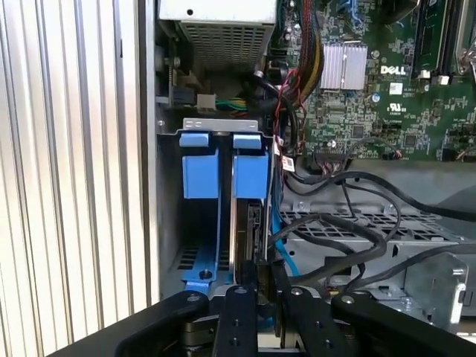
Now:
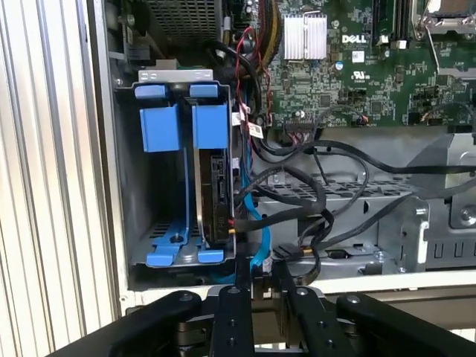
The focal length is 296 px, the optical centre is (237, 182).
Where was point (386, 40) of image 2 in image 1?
[427, 75]
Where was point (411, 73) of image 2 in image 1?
[450, 107]
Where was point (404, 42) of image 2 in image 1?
[447, 77]
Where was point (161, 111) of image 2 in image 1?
[204, 159]
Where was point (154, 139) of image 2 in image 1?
[194, 186]
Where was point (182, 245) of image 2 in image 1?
[211, 282]
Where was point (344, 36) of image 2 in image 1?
[383, 67]
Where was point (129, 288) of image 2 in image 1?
hidden
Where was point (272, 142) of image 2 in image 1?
[300, 169]
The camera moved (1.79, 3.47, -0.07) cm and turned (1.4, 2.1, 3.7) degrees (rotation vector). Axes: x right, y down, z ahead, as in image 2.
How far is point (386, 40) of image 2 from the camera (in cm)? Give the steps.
In image 1: (427, 75)
Lens distortion: small
With the camera's turn undone = (427, 75) rotated by (-1.4, -2.1, -3.7) degrees = (404, 74)
Shift in y = 74 - 40 = 34 px
Pixels from centre = 74 - 182 = -108 px
Depth = (focal length * move down - pixels from centre * move ahead) / shift = (296 * 3.47 - (-108) * (-0.07)) / 34 = (1027.12 - 7.56) / 34 = 1019.56 / 34 = 30.0 cm
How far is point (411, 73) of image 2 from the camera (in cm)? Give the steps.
In image 1: (450, 107)
Lens distortion: small
With the camera's turn undone = (450, 107) rotated by (-1.4, -2.1, -3.7) degrees = (428, 104)
Shift in y = 104 - 73 = 31 px
Pixels from centre = 104 - 182 = -78 px
Depth = (focal length * move down - pixels from centre * move ahead) / shift = (296 * 3.47 - (-78) * (-0.07)) / 31 = (1027.12 - 5.46) / 31 = 1021.66 / 31 = 33.0 cm
